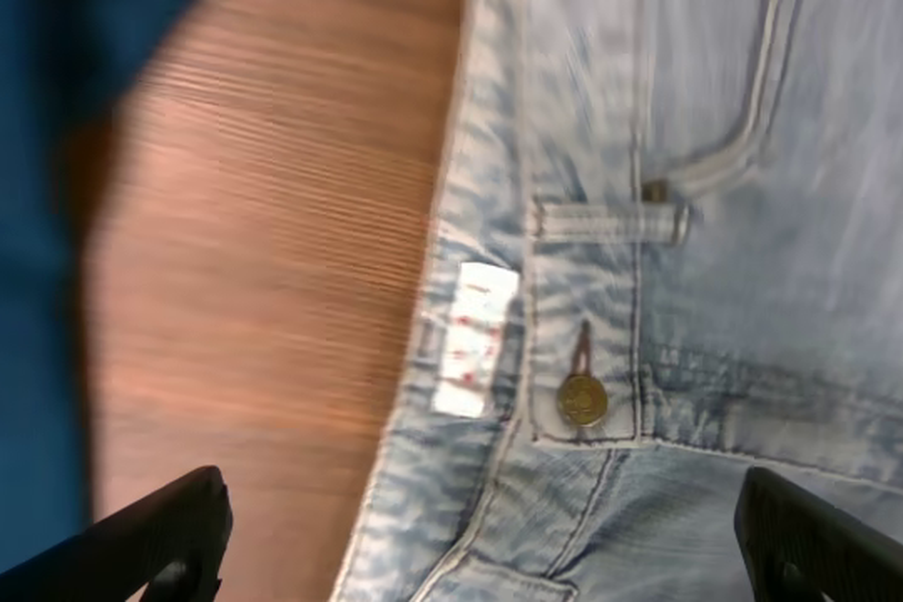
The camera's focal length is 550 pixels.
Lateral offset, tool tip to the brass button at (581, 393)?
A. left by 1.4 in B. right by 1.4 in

B

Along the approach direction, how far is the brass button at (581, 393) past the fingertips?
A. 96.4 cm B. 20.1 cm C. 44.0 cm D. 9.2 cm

D

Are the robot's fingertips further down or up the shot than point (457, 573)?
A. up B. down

A

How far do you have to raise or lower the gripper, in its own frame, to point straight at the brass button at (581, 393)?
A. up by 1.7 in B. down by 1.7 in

B

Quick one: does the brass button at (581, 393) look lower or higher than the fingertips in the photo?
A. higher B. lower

A

